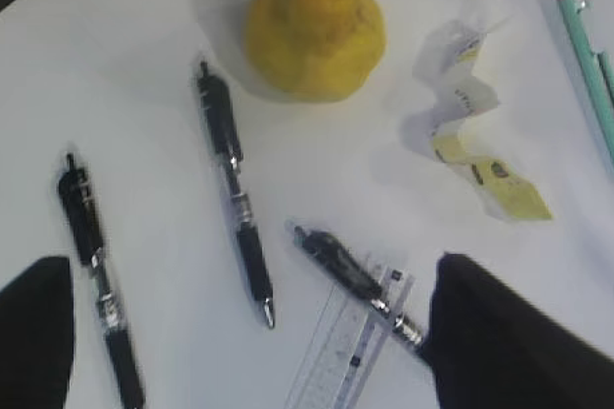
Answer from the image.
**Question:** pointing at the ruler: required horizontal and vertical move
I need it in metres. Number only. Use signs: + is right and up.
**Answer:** [+0.06, -0.16]

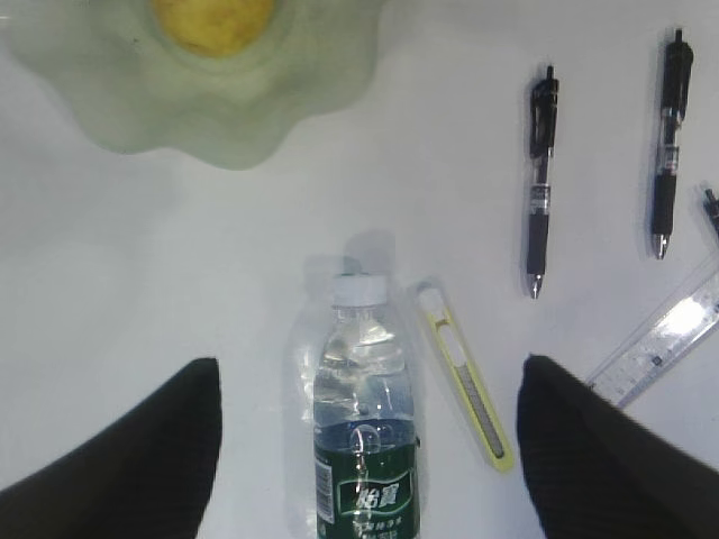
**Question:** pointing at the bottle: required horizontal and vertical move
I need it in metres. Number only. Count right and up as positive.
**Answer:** [+0.00, -0.13]

